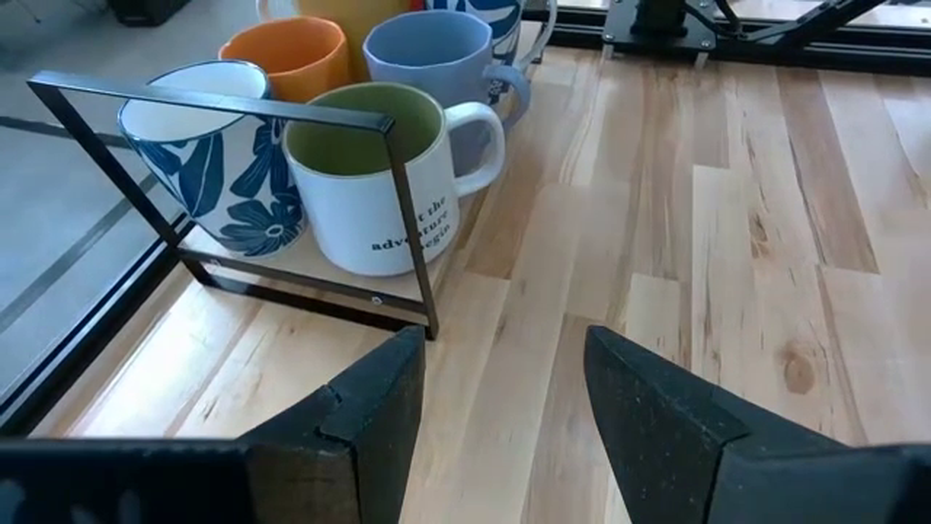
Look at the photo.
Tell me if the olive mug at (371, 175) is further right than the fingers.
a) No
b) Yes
a
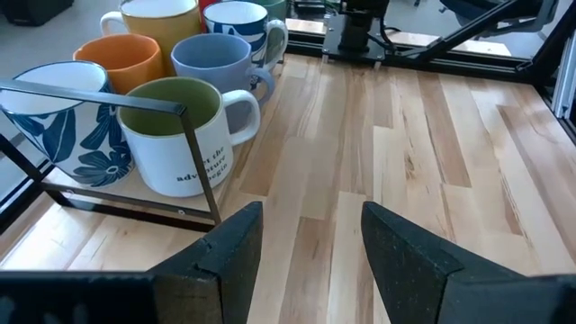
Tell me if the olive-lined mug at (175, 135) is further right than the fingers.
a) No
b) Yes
a
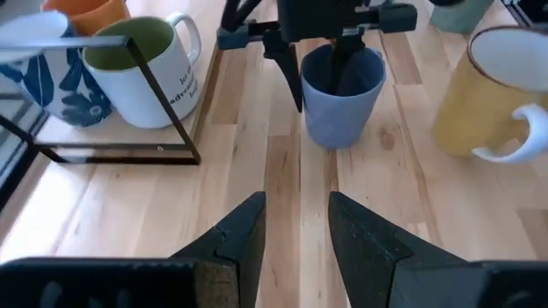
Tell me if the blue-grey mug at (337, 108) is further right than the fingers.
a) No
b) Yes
b
